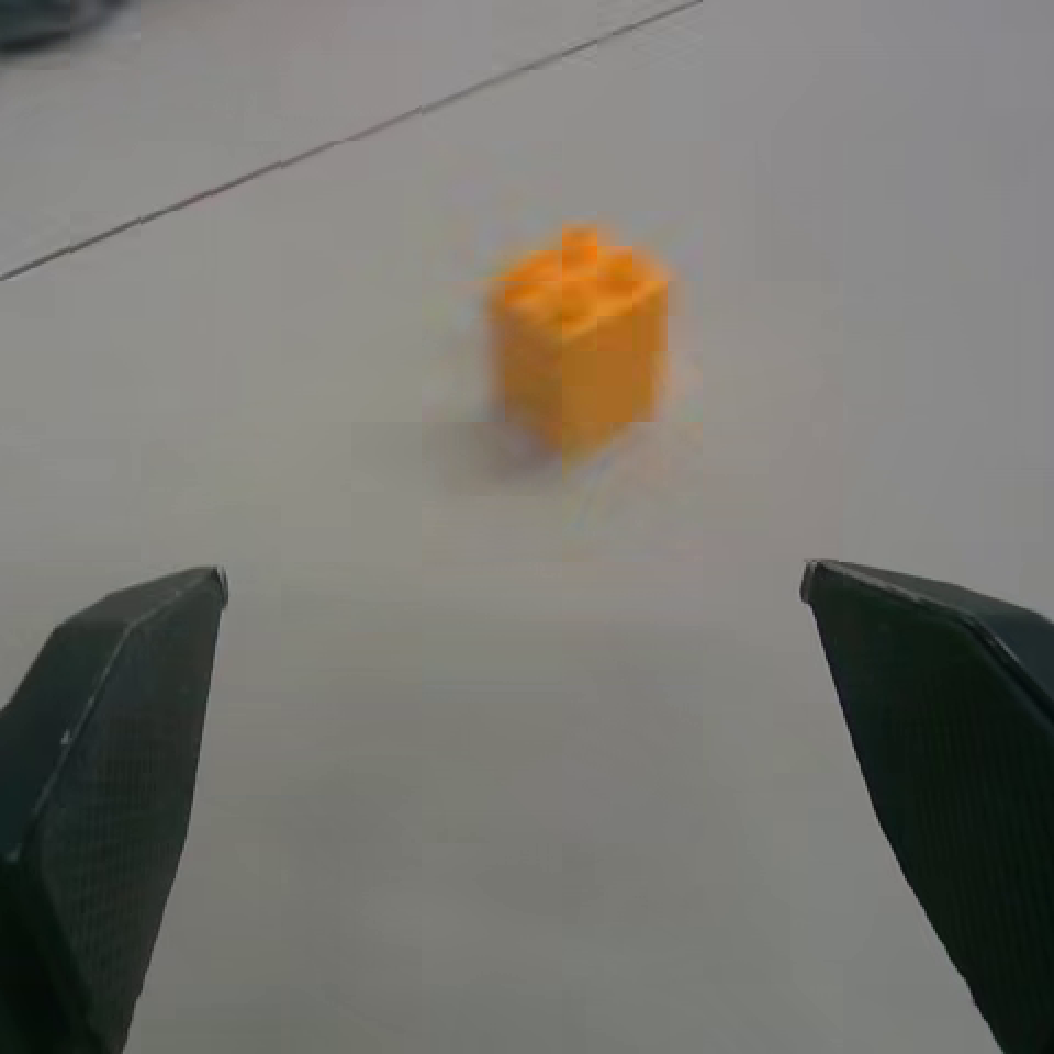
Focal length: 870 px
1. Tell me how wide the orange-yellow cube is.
3.8 cm
